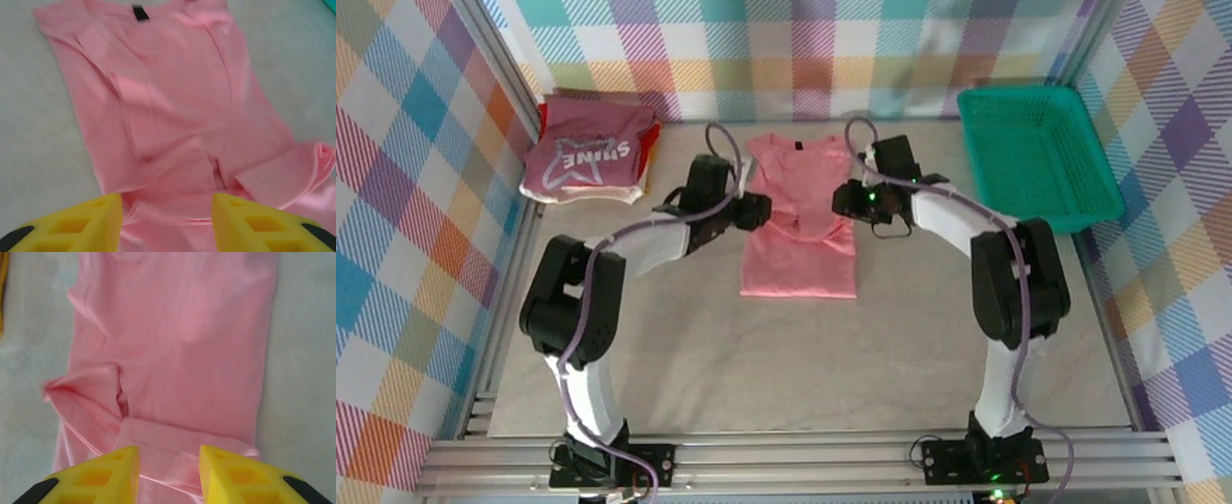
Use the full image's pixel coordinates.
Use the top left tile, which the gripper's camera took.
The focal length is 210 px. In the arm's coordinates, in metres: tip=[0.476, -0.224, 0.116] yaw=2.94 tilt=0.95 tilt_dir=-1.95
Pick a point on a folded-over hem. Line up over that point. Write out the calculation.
Folded-over hem: pixel (173, 212)
Going straight down, the gripper lands at: (141, 216)
Error right in the picture ≈ 0.026 m
Error up in the picture ≈ 0.003 m
Picture right, in the arm's axes = (cos(yaw), sin(yaw)) = (cos(2.94), sin(2.94)) = (-0.980, 0.200)
Picture up, in the arm's axes = (-sin(yaw), cos(yaw)) = (-0.200, -0.980)
Move = error right × picture right + error up × picture up = 0.026 × (-0.980, 0.200) + 0.003 × (-0.200, -0.980) = (-0.026, 0.002) m
Goal = tip + move = (0.476, -0.224) + (-0.026, 0.002) = (0.450, -0.222) m
Distance to move = √((-0.026)² + 0.002²) = 0.026 m
Lined up before the move (within 0.02 m)? 0.026 ≥ 0.02, so no
